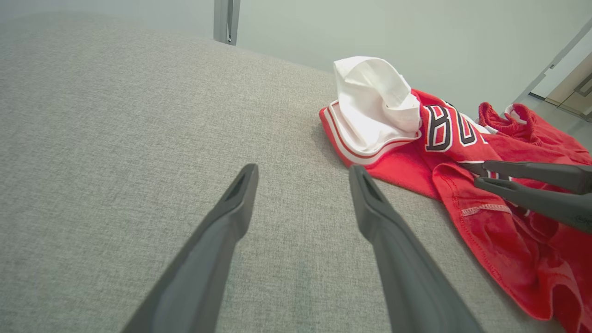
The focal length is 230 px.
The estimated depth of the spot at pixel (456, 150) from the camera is 21.4 centimetres.
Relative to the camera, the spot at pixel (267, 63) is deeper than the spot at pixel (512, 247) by 14.6 centimetres.
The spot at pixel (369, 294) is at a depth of 15.4 centimetres.
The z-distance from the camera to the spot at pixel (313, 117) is 25.4 centimetres.
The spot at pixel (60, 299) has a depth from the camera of 11.2 centimetres.
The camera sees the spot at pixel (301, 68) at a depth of 36.3 centimetres.
